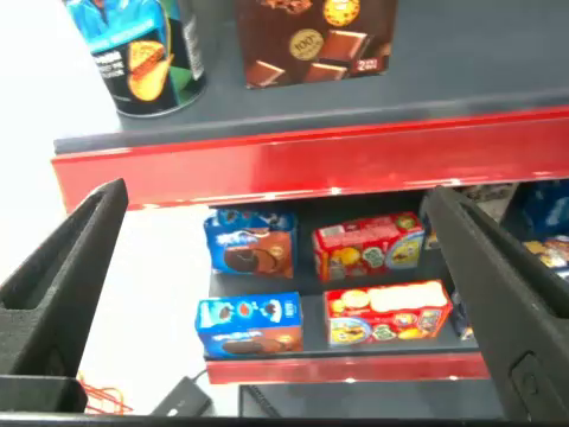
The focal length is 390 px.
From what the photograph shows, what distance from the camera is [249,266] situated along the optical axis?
0.607m

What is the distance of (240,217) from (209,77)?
0.324m

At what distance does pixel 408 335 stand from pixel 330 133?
1.277 feet

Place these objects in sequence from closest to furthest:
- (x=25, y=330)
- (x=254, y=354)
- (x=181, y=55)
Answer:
(x=25, y=330)
(x=181, y=55)
(x=254, y=354)

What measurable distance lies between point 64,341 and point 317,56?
0.688 feet

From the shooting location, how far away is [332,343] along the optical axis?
527 millimetres

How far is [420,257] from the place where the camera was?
620 mm

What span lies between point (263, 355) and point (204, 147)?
1.250ft

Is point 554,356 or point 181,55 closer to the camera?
point 554,356

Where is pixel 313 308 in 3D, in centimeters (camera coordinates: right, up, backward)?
(4.1, -13.9, -57.0)

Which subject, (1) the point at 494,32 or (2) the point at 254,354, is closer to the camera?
(1) the point at 494,32

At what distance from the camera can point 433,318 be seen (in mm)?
506

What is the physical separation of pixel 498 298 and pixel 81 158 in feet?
0.745

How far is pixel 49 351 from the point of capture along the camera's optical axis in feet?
0.241

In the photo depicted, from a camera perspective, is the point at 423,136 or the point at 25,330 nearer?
the point at 25,330

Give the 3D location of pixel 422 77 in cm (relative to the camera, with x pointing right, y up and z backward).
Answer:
(8.3, 8.2, -24.4)

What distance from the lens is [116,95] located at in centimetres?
23.3

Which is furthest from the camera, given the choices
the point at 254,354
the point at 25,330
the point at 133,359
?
the point at 133,359

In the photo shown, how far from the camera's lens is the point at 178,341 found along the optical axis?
106.1 centimetres

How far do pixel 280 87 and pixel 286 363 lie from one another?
0.401 m

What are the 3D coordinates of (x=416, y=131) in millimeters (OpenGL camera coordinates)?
(74, 47, -228)

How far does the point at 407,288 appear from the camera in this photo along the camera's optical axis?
0.506 metres

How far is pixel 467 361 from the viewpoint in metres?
0.539
